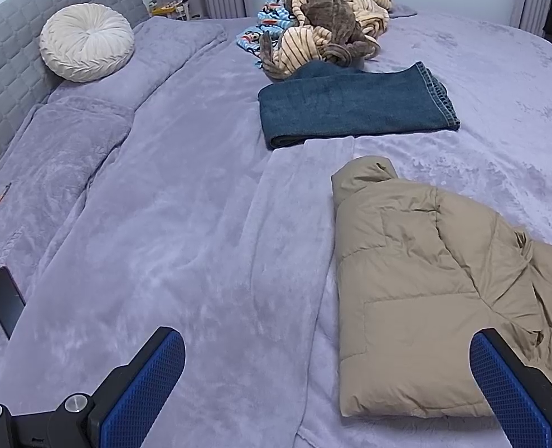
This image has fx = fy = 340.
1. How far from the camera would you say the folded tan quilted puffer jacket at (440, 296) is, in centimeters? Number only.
33.6
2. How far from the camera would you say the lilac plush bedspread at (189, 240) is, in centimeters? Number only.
55.2
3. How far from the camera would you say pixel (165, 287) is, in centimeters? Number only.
49.1
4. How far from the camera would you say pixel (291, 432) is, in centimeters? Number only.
35.7
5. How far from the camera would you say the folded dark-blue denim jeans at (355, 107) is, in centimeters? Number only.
71.8
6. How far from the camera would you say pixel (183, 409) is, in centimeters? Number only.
38.3
